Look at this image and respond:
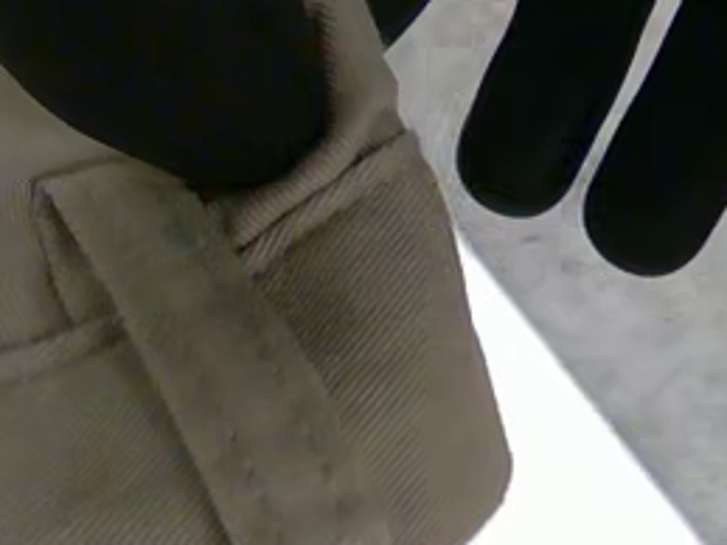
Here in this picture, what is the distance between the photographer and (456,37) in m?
0.545

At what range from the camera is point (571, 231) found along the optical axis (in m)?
0.526

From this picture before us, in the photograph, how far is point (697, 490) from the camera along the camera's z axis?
0.504m

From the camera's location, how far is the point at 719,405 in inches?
19.54

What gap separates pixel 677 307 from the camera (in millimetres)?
503
